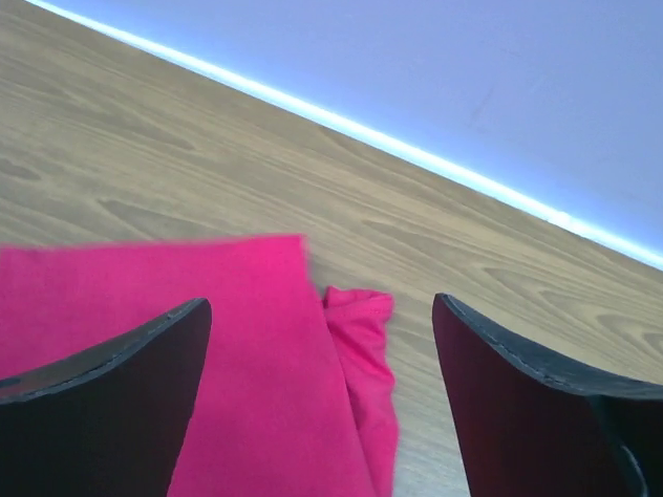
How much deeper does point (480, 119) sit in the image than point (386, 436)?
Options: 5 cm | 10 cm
5 cm
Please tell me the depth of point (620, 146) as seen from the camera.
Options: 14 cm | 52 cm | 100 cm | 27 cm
27 cm
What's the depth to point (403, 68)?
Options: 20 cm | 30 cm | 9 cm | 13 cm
30 cm
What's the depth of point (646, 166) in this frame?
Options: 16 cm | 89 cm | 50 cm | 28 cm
28 cm
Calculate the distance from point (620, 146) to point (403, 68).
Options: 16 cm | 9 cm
16 cm
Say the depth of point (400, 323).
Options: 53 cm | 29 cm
29 cm
